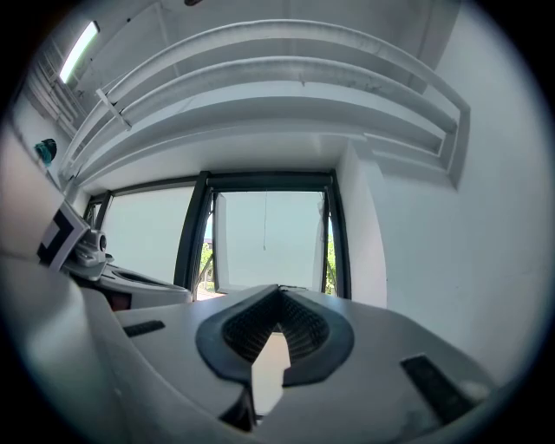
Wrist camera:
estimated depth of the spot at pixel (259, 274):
91.5cm
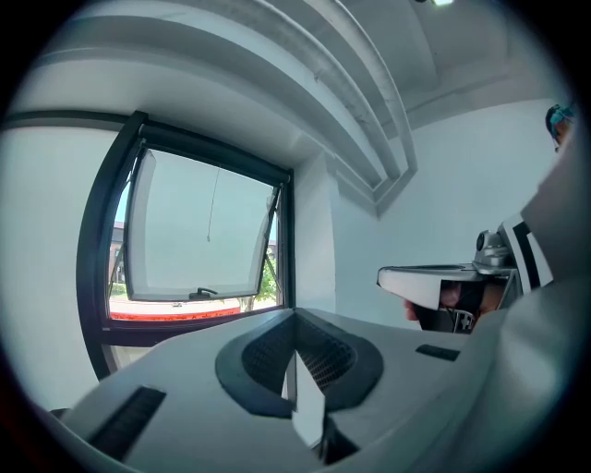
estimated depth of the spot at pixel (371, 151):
102.4cm
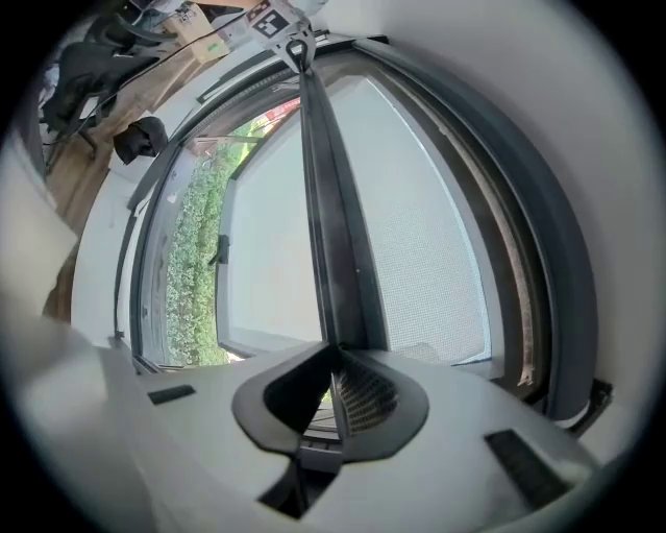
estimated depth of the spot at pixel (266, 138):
52.1cm
